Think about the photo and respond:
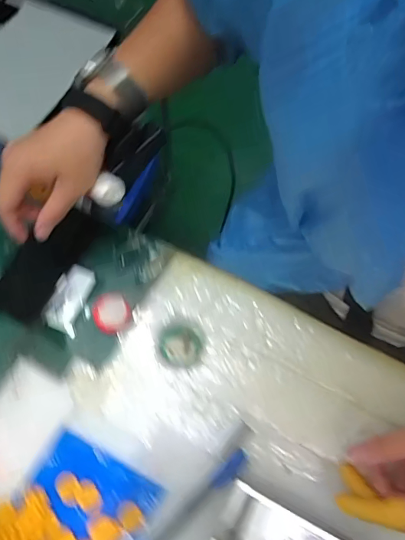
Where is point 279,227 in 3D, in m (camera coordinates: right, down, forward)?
(0.088, -0.049, 0.485)

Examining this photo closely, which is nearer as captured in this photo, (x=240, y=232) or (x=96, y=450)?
(x=96, y=450)

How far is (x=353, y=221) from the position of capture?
0.317 metres

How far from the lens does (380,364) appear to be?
435mm

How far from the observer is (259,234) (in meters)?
0.519

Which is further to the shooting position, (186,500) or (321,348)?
(321,348)

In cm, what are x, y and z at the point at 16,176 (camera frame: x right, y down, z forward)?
(-16.5, -8.3, 37.8)

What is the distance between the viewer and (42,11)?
77.8cm

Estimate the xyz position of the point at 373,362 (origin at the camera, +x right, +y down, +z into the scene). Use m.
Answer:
(0.174, 0.094, 0.436)

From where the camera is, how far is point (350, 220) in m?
0.319

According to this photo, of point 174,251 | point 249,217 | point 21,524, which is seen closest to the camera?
point 21,524

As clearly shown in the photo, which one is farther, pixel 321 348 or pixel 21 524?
pixel 321 348

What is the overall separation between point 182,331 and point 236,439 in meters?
0.118

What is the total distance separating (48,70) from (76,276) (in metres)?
0.459

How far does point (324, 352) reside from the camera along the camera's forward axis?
0.441 meters

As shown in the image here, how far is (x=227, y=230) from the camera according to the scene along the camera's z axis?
58.9 centimetres

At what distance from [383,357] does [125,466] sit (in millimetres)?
276

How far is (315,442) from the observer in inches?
16.07

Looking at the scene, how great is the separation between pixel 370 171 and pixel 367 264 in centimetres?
8.9

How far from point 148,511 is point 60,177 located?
0.309 m

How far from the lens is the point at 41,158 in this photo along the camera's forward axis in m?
0.379

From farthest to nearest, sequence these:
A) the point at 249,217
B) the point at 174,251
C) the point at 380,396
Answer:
the point at 249,217 → the point at 174,251 → the point at 380,396

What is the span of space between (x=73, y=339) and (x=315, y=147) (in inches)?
11.98
